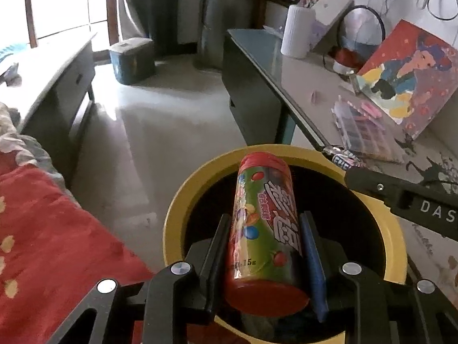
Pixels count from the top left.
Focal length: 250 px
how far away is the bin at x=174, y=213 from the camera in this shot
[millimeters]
Estimated at 243 mm.
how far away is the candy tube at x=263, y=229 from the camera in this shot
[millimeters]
Estimated at 92 mm.
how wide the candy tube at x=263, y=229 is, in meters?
Approximately 0.028 m.
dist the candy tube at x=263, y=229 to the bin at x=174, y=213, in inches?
Roughly 7.0 in in a straight line.
